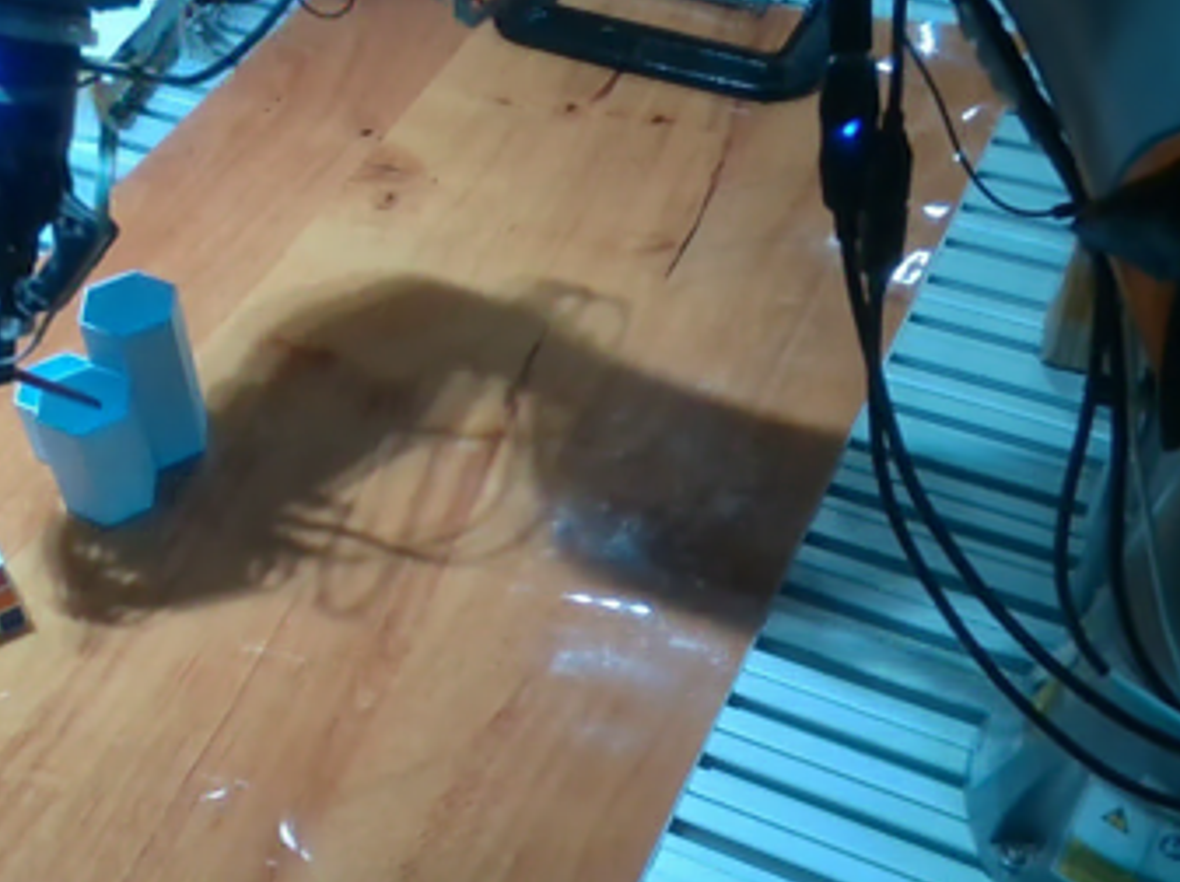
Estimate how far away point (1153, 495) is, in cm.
70.5
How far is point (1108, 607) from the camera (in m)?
0.705
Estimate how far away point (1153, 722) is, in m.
0.686
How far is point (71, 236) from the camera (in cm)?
80.2
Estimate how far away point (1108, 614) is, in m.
0.704
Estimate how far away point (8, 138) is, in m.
0.782
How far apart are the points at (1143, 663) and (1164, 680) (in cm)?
1.2
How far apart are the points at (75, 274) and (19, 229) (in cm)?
3.5
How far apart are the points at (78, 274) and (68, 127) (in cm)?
7.3
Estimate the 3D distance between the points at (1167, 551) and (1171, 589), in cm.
1.8
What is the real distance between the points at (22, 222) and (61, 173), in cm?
3.1
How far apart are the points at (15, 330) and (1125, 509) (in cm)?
55.3
